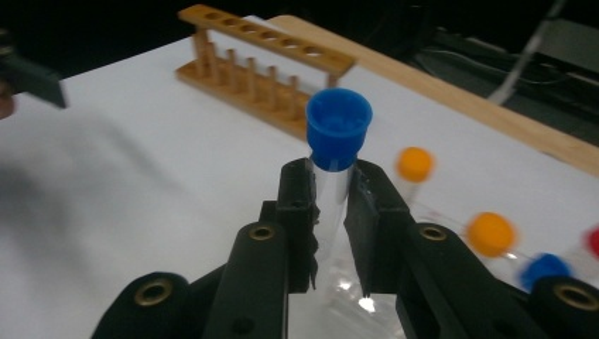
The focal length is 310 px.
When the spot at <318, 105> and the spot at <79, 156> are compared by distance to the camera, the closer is the spot at <318, 105>.
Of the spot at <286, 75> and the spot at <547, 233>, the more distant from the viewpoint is the spot at <286, 75>.
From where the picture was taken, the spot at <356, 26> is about 1475 mm away.
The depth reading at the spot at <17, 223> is 275 mm.
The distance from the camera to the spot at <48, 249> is 259 mm.
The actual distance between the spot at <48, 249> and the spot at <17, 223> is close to 47 mm.
